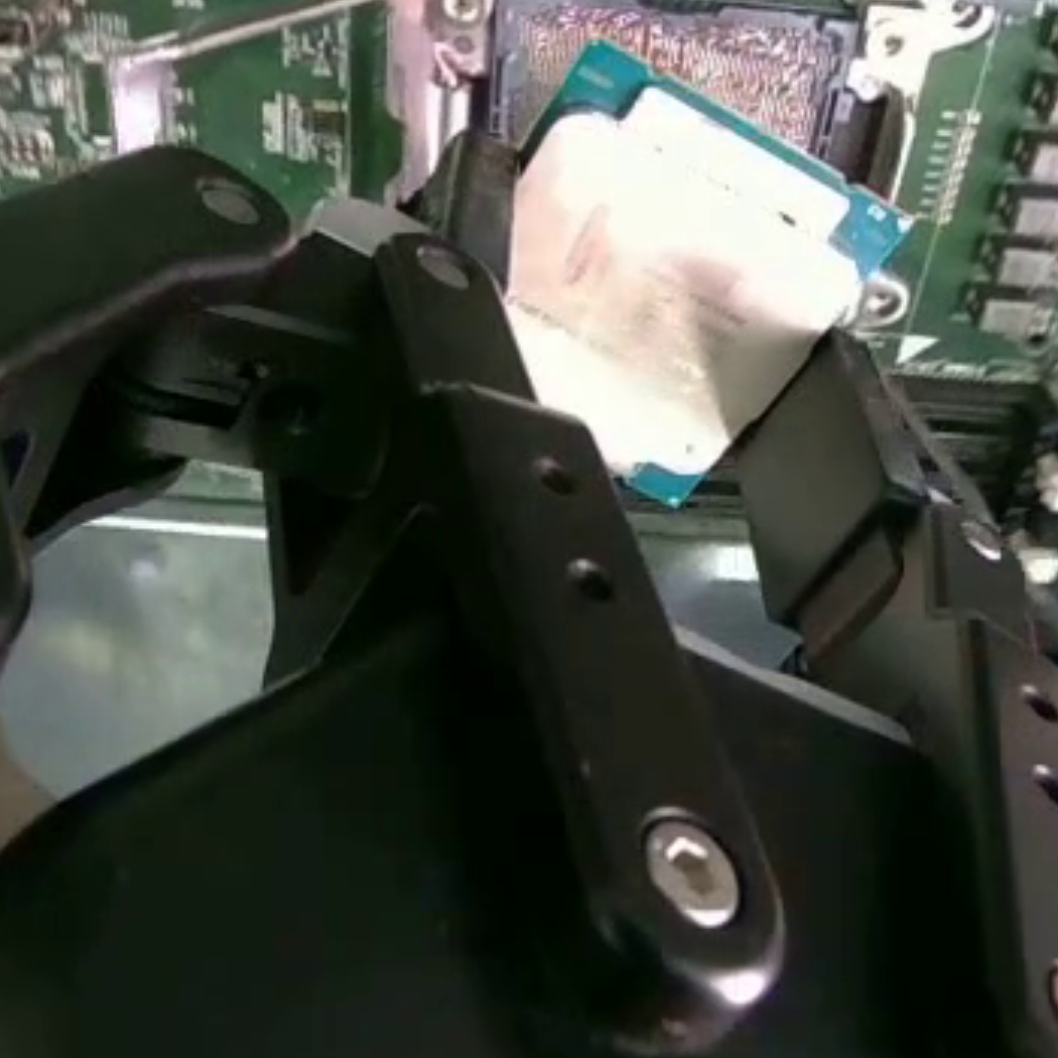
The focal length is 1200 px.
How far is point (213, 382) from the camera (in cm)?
10.6
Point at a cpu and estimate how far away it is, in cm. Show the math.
Location: (690, 267)
Endpoints: (511, 190), (796, 368)
Apparent size = sqrt((796 - 511)^2 + (368 - 190)^2) = 336 px
Real size ≈ 4.4 cm
Depth = focal length * real size / apparent size = 1200 * 4.4 / 336 = 15.7 cm
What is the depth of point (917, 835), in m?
0.08
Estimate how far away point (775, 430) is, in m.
0.16
